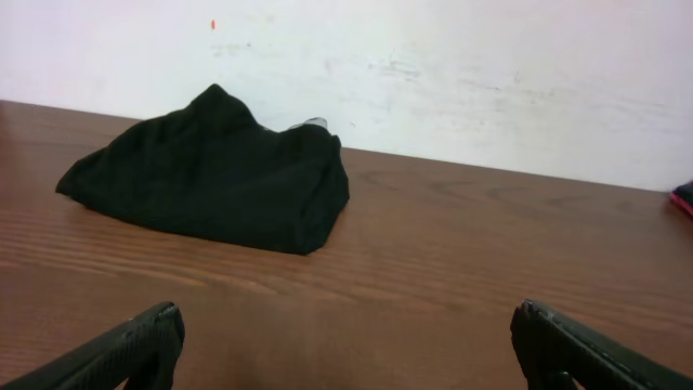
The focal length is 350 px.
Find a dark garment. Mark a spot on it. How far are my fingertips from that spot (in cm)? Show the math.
Where the fingertips would meet: pixel (345, 320), depth ≈ 9.5 cm
Dark garment: pixel (203, 177), depth ≈ 41.5 cm
Forward = object depth − fingertip depth = 41.5 − 9.5 = 32.0 cm
Right of the fingertips ≈ -17.1 cm
Down from the fingertips ≈ -5.5 cm
Total distance = √(forward² + right² + down²) = √(32.0² + (-17.1)² + (-5.5)²) = 36.7 cm
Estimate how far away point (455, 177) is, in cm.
58.7
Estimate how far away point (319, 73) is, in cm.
55.8
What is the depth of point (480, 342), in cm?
30.6
